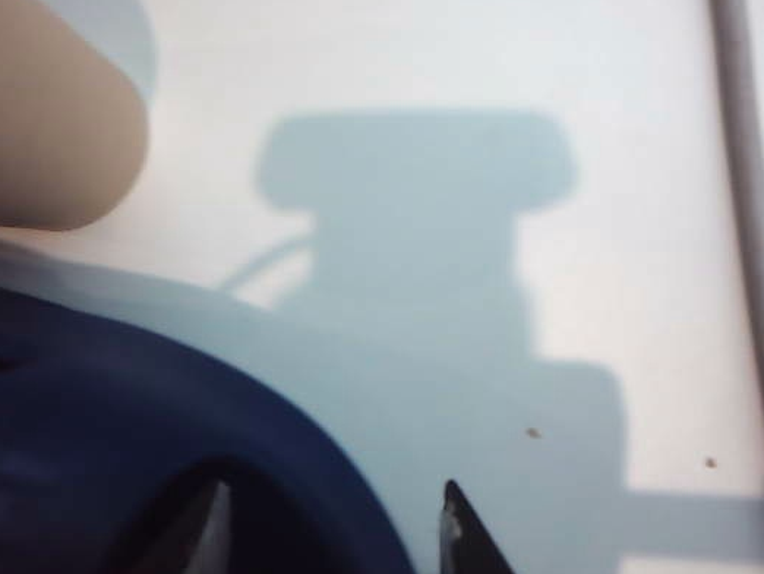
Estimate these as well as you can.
Prompt: Looking at this frame, how far are the fingertips from the cup near (x=25, y=107)? Use cm. Leave out the unit.
Response: 9.3

